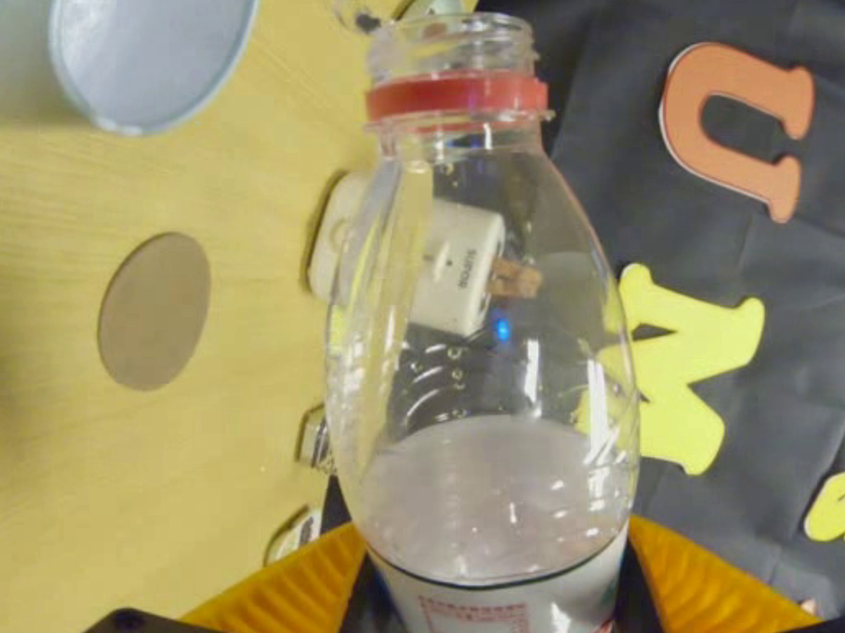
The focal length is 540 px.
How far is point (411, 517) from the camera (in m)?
0.090
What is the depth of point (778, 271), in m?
0.866
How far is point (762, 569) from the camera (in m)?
0.934
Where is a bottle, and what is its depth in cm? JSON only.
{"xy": [479, 404], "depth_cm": 8.5}
